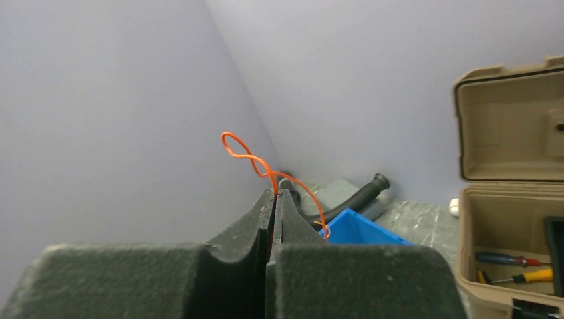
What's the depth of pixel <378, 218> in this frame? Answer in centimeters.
83.5 centimeters
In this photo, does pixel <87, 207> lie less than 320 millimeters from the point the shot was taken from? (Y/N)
N
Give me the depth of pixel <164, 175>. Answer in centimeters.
81.6 centimeters
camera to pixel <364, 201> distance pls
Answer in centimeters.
79.9 centimeters
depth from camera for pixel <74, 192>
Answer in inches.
26.1 inches
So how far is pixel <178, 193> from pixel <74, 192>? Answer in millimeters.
255 millimeters
